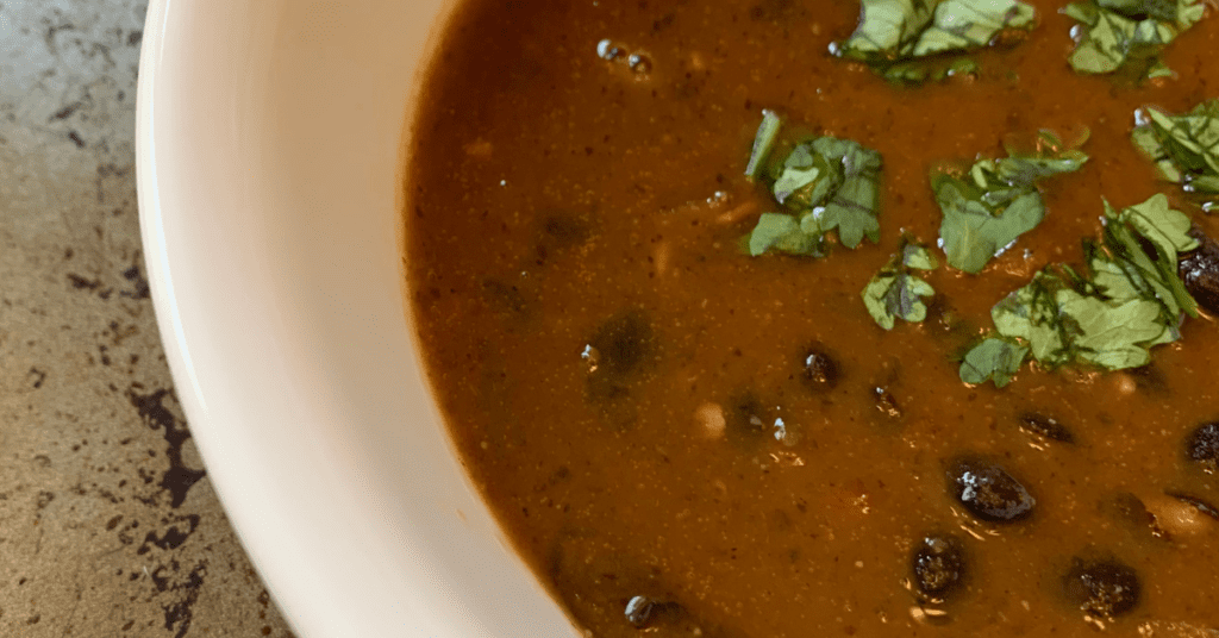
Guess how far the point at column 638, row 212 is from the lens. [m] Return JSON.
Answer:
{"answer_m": 0.151}
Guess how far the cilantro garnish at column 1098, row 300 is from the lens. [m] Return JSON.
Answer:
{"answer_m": 0.150}
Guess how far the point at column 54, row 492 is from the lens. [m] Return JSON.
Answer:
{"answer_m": 0.145}
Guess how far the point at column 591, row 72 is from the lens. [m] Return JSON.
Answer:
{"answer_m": 0.154}
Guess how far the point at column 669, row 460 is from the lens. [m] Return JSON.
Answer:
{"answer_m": 0.148}
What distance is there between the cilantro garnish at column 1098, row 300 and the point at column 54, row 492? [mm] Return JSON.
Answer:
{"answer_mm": 132}
